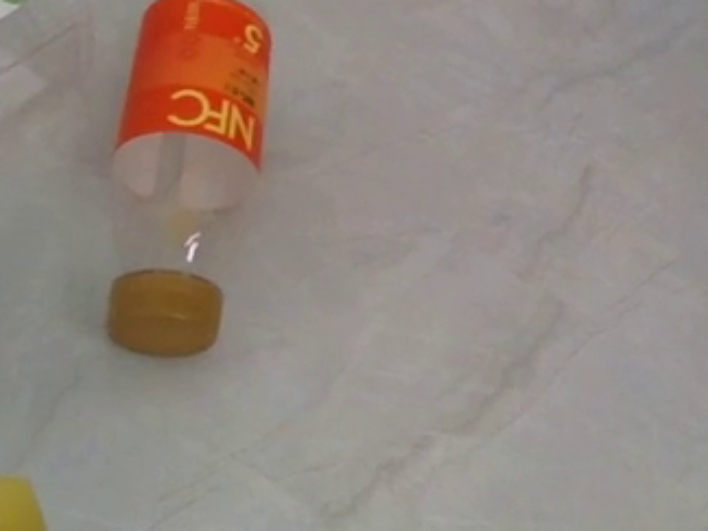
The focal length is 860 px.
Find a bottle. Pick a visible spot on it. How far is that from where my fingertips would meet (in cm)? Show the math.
Where the fingertips would meet: pixel (473, 521), depth ≈ 9.3 cm
Bottle: pixel (189, 151), depth ≈ 33.8 cm
Ahead = object depth − fingertip depth = 33.8 − 9.3 = 24.5 cm
Right of the fingertips ≈ -11.0 cm
Down from the fingertips ≈ -5.3 cm
Total distance = √(ahead² + right² + down²) = √(24.5² + (-11.0)² + (-5.3)²) = 27.4 cm
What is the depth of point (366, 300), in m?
0.380
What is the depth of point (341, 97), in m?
0.447
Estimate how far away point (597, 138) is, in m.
0.496
